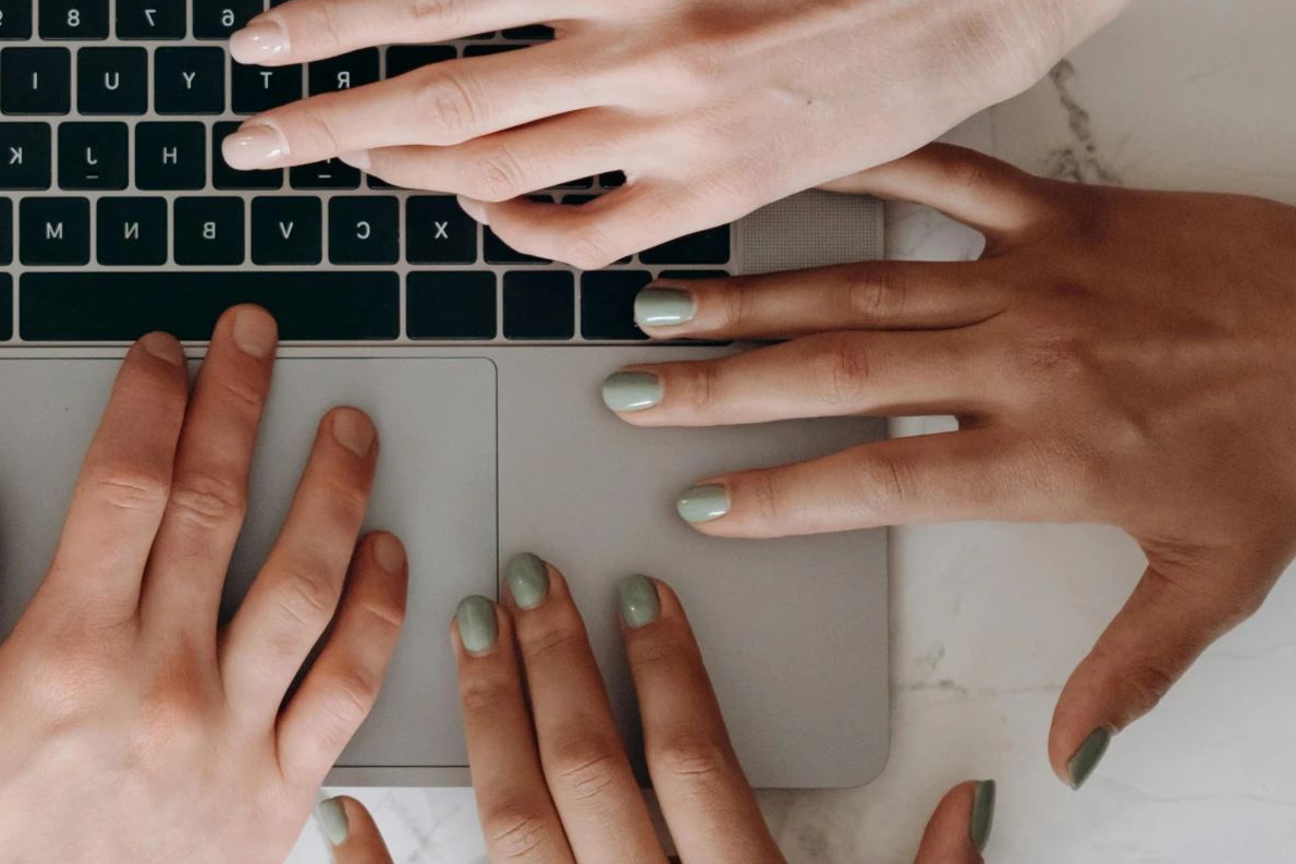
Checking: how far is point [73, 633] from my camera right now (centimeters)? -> Maybe 43.4cm.
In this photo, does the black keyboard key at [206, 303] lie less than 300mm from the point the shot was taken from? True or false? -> False
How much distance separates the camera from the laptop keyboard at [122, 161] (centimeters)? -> Estimated at 44.8cm.
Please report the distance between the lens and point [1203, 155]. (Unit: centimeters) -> Looks like 47.4cm.
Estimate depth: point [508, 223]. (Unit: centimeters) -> Around 43.6cm.
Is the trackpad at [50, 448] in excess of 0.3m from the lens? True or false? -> True
